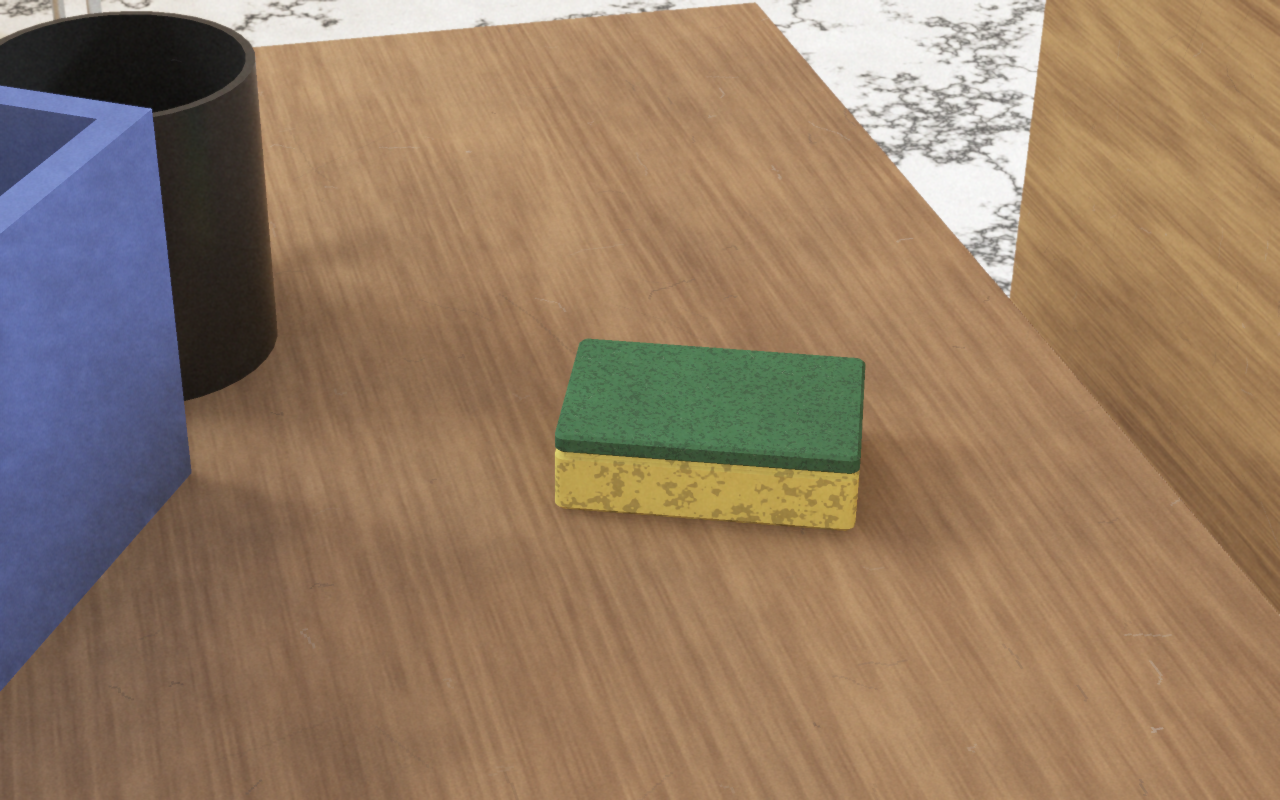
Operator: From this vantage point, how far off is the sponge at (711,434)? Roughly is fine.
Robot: The distance from the camera to the sponge at (711,434) comes out to 64 centimeters.
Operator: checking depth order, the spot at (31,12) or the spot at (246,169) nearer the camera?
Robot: Looking at the spot at (31,12) and the spot at (246,169), the camera sits closer to the spot at (246,169).
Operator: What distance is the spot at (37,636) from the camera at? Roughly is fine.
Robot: The spot at (37,636) appears at a camera distance of 59 centimeters.
